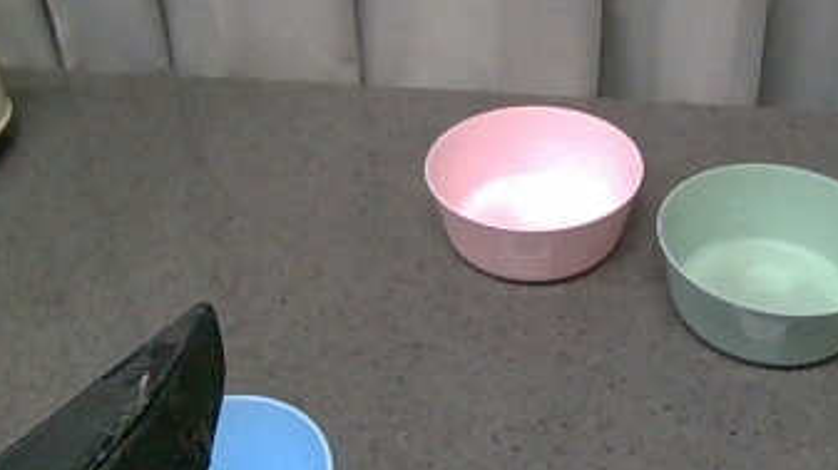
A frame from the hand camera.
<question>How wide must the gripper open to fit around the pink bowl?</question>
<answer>0.112 m</answer>
